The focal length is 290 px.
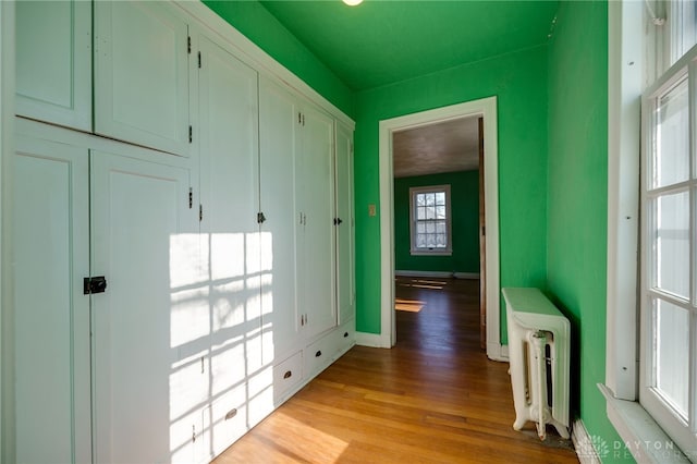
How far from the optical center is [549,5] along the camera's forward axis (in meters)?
1.96

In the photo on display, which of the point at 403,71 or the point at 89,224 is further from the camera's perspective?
the point at 403,71

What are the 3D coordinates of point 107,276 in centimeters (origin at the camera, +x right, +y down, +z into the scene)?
(-92, 17, 110)

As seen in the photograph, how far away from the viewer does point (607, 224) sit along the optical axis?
3.74 ft

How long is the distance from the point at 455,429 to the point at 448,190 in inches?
256

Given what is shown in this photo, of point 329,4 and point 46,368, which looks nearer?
point 46,368

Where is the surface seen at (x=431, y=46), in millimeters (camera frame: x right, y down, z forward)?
(687, -1531, 2369)

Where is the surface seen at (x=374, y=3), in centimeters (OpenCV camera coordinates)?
(17, -150, 189)

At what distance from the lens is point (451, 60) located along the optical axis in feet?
8.50

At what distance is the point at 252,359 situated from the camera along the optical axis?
1734mm

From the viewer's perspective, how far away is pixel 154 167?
126cm

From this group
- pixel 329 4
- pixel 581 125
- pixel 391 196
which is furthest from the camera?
pixel 391 196

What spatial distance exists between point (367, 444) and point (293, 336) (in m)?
0.84

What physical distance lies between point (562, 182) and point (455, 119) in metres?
1.16

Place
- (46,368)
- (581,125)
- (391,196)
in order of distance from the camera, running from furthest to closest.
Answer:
1. (391,196)
2. (581,125)
3. (46,368)

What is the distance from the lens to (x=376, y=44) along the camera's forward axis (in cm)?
232

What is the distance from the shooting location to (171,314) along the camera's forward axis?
1.31 metres

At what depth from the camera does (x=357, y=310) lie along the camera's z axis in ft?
10.1

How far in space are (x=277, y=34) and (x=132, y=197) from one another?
158 centimetres

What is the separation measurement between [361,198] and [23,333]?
2.57 metres

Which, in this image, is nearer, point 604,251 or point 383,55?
point 604,251

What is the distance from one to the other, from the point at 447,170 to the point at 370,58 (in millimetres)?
5229

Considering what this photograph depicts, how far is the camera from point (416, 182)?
785 centimetres
